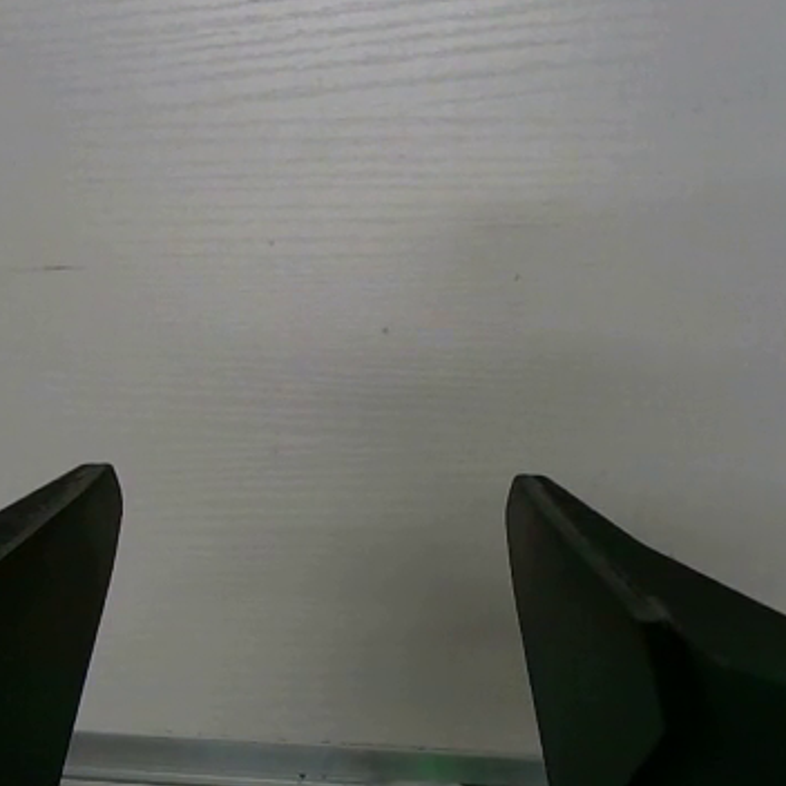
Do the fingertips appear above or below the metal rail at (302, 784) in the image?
The fingertips appear above the metal rail at (302, 784) in the image.
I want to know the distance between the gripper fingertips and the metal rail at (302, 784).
Estimated at 19.6 centimeters.
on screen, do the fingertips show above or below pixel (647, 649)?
The fingertips appear above pixel (647, 649) in the image.
